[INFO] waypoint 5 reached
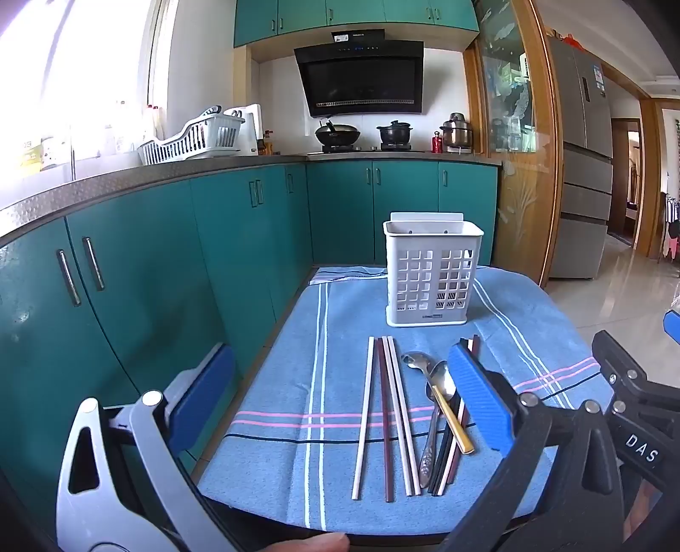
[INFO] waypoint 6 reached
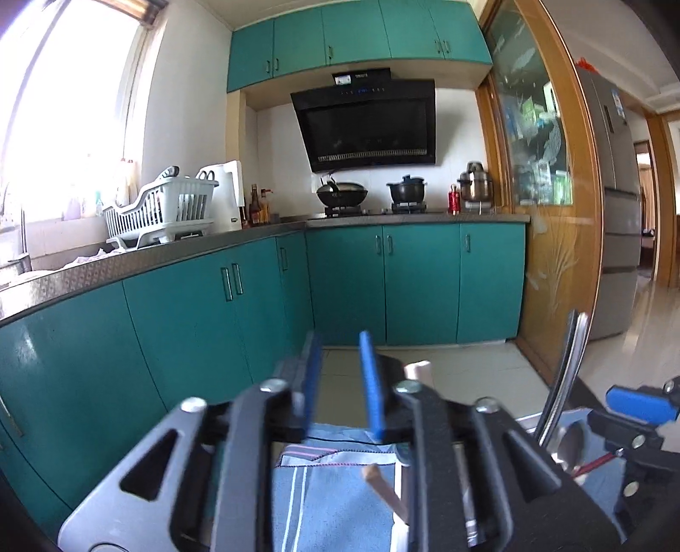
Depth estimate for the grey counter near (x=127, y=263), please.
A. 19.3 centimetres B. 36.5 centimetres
B. 36.5 centimetres
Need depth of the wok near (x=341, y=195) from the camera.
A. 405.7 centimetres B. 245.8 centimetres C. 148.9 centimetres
C. 148.9 centimetres
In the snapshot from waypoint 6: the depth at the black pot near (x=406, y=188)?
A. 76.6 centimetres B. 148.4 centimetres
B. 148.4 centimetres
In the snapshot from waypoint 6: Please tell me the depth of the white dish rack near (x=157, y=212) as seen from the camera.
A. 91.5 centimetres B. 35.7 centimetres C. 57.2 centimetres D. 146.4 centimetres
C. 57.2 centimetres
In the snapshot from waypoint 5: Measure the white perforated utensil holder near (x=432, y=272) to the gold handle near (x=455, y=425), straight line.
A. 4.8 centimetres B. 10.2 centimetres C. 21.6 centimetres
C. 21.6 centimetres
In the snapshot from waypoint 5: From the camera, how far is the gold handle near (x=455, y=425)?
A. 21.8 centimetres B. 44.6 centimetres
A. 21.8 centimetres
